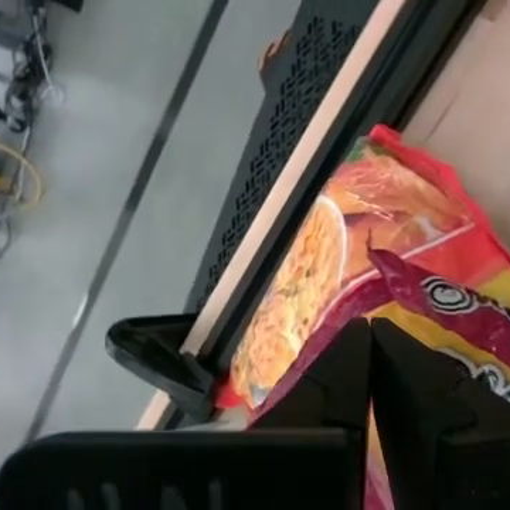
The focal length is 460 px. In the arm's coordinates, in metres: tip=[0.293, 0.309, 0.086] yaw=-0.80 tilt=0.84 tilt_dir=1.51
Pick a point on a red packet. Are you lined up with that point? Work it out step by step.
Red packet: at (434, 296)
Going straight down, the gripper lands at: (467, 346)
Error right in the picture ≈ 0.002 m
Error up in the picture ≈ 0.013 m
Picture right, in the arm's axes = (cos(yaw), sin(yaw)) = (cos(-0.80), sin(-0.80)) = (0.697, -0.717)
Picture up, in the arm's axes = (-sin(yaw), cos(yaw)) = (0.717, 0.697)
Move = error right × picture right + error up × picture up = 0.002 × (0.697, -0.717) + 0.013 × (0.717, 0.697) = (0.011, 0.008) m
Goal = tip + move = (0.293, 0.309) + (0.011, 0.008) = (0.304, 0.317) m
Distance to move = √(0.011² + 0.008²) = 0.014 m
Lined up (within 0.02 m)? 0.014 < 0.02, so yes
